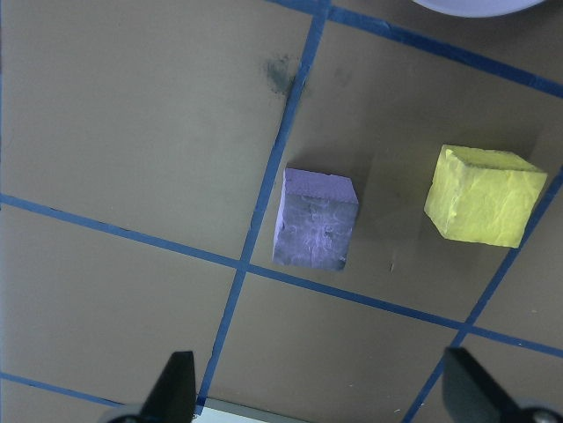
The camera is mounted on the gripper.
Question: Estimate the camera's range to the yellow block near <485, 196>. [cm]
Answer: I'd say 30.0 centimeters.

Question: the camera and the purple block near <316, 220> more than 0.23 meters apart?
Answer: yes

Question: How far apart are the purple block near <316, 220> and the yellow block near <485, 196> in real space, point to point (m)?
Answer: They're about 0.126 meters apart.

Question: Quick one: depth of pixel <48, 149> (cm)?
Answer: Depth: 35.8 centimeters.

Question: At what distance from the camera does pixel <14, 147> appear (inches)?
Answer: Roughly 14.1 inches from the viewpoint.

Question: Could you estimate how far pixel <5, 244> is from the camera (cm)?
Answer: Depth: 40.1 centimeters.

